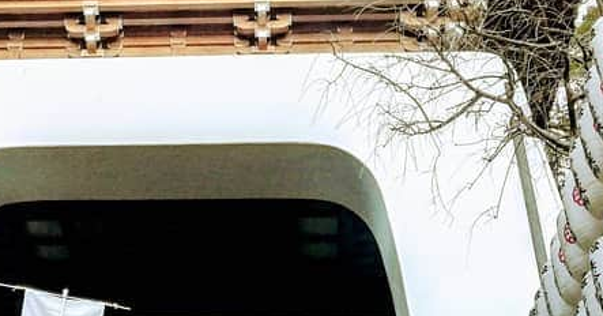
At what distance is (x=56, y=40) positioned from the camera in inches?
320

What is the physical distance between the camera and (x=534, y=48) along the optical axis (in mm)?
6272

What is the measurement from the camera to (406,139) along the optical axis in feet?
23.3

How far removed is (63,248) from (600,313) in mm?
6737

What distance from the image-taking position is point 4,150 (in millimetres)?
7229

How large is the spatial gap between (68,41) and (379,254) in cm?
446

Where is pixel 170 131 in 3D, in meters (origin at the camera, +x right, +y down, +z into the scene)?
(-1.06, -0.21, 7.30)

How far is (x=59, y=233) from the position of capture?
388 inches

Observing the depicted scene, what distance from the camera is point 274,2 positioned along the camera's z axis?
793 cm

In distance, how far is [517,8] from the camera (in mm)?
5978

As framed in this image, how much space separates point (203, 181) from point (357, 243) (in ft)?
9.89

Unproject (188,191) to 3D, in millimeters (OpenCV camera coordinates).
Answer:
(-987, 289, 7900)

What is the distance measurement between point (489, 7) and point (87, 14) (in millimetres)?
3403

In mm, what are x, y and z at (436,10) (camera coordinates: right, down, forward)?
(1109, -1241, 7734)

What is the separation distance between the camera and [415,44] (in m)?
7.96

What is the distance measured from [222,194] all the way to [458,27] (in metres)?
2.40

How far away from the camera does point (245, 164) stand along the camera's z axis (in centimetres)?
752

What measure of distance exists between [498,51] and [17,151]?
153 inches
